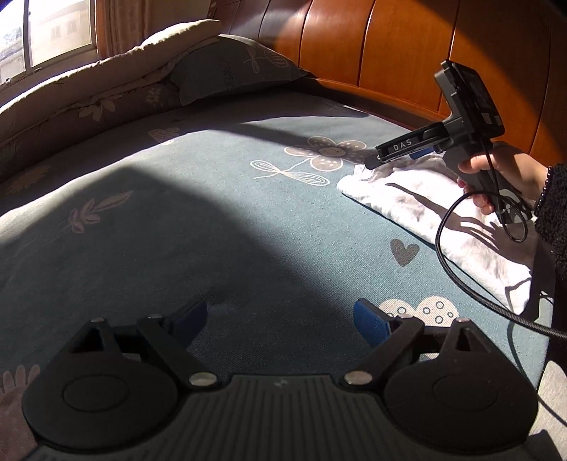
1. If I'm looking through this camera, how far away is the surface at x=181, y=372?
I'd say 6.5 centimeters.
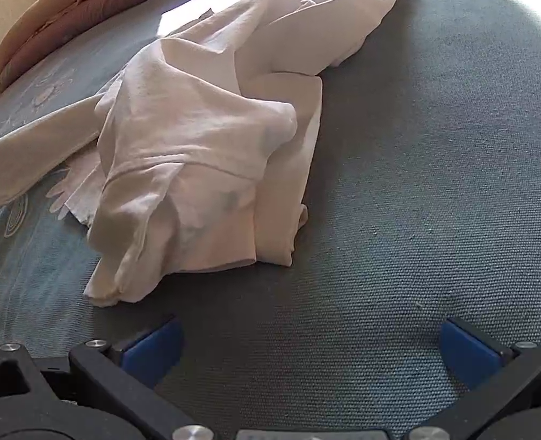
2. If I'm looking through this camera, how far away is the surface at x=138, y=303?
I'd say 21.6 centimeters.
